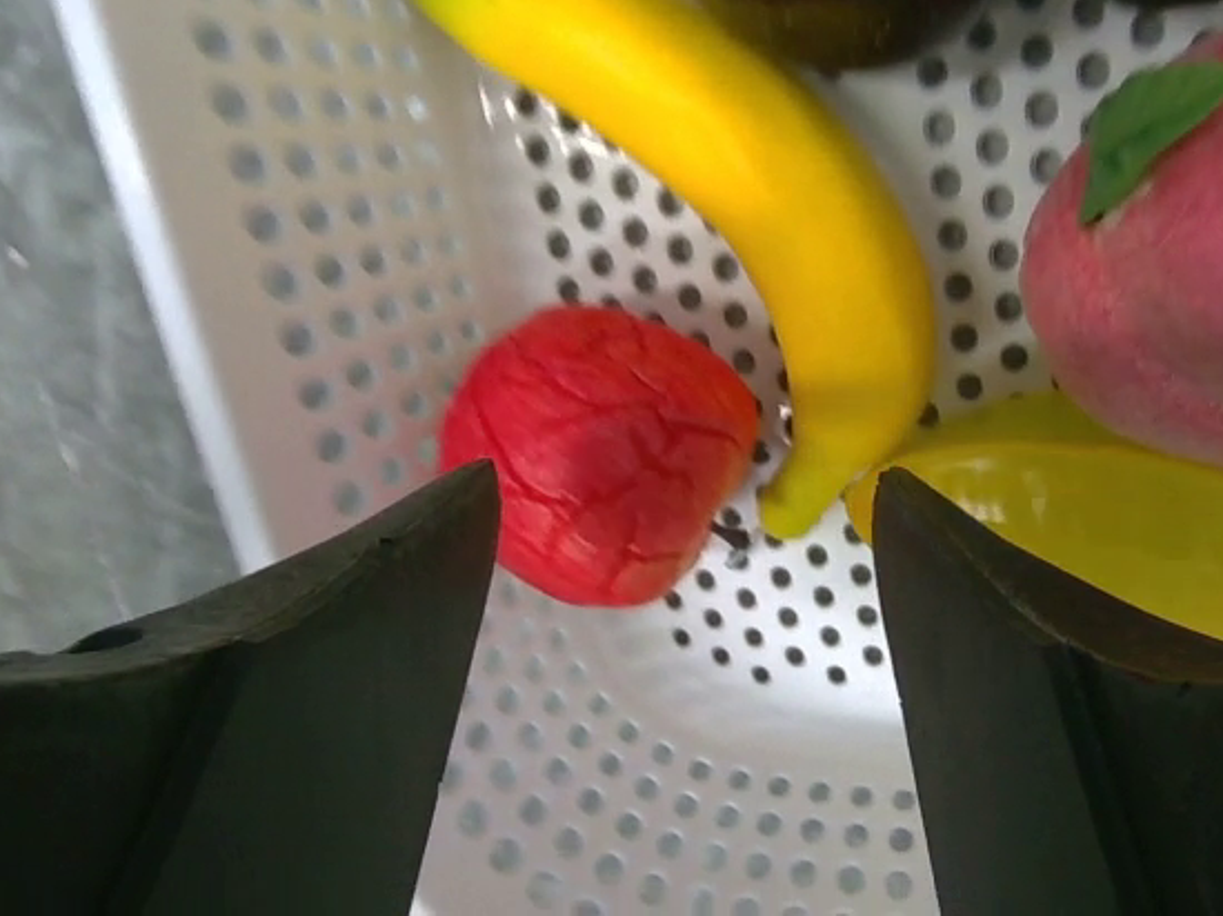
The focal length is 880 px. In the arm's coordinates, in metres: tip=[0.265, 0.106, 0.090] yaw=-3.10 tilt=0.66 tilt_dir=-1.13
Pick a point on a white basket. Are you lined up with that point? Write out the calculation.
White basket: pixel (121, 136)
Going straight down, the gripper lands at: (743, 415)
Offset right in the image ≈ -0.096 m
Offset up in the image ≈ 0.058 m
Image right, in the arm's axes = (cos(yaw), sin(yaw)) = (cos(-3.10), sin(-3.10)) = (-0.999, -0.042)
Image up, in the arm's axes = (-sin(yaw), cos(yaw)) = (0.042, -0.999)
Move = offset right × image right + offset up × image up = -0.096 × (-0.999, -0.042) + 0.058 × (0.042, -0.999) = (0.098, -0.054) m
Target = tip + move = (0.265, 0.106) + (0.098, -0.054) = (0.363, 0.052) m
Distance to move = √(0.098² + (-0.054)²) = 0.112 m
Lined up (within 0.02 m)? 0.112 ≥ 0.02, so no
